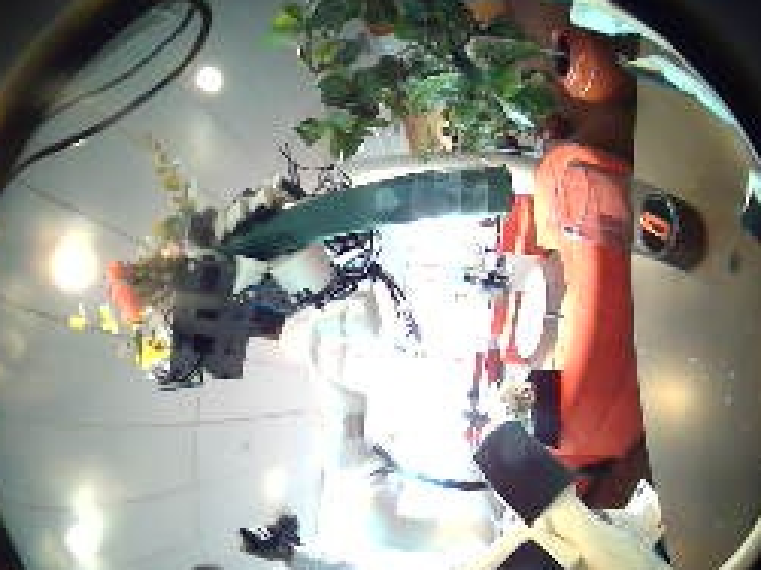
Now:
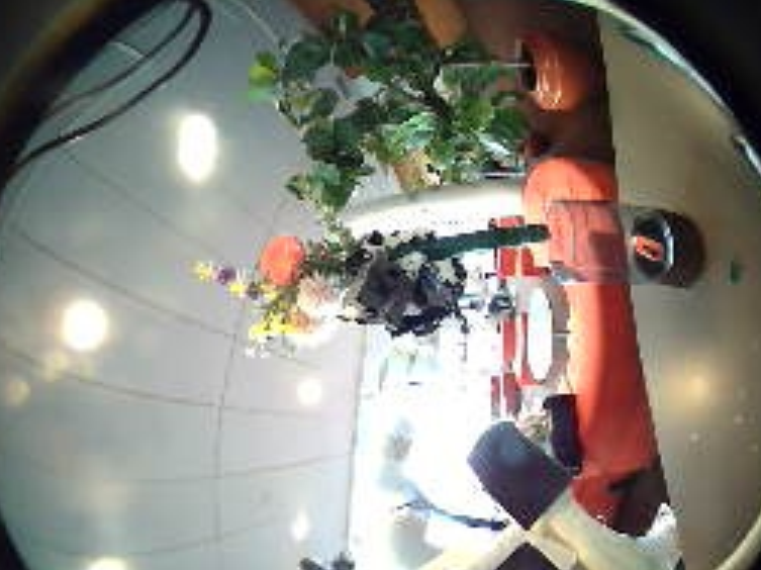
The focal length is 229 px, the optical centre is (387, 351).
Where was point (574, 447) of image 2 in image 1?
[554, 422]
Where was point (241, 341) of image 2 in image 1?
hidden
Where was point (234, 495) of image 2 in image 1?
[214, 444]
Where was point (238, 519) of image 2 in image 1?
[216, 469]
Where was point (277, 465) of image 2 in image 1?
[258, 415]
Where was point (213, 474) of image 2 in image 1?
[194, 421]
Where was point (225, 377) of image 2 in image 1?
hidden
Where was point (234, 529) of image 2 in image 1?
[213, 478]
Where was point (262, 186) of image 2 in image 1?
[266, 131]
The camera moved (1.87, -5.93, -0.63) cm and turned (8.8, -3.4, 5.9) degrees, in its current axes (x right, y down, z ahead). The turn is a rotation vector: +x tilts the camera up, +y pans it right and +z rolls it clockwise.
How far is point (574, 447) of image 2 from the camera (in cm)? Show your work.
Same point in image 1: (554, 422)
Lens distortion: too large to triangulate
Depth: about 76.9 cm
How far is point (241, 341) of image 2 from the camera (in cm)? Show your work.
Same point in image 1: hidden, so can't triangulate
Depth: about 174.2 cm
